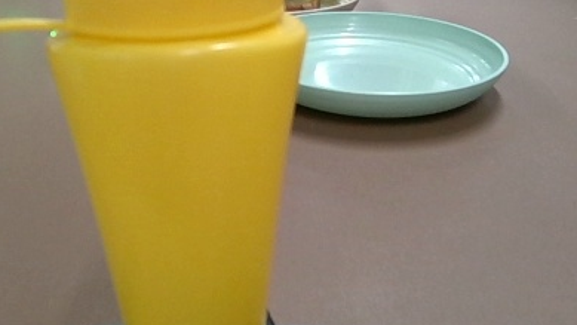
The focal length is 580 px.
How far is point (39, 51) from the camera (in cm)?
50.9
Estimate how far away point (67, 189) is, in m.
0.30
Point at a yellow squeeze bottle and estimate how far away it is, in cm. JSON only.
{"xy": [175, 54], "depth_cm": 8.1}
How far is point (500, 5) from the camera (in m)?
0.66
